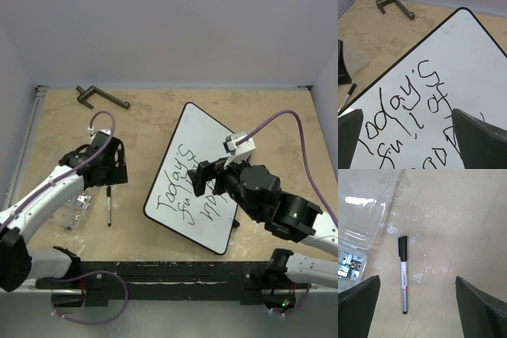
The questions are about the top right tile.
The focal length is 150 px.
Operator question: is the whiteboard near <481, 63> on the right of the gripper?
Yes.
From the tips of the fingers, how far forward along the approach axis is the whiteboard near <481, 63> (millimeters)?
Approximately 188 millimeters.
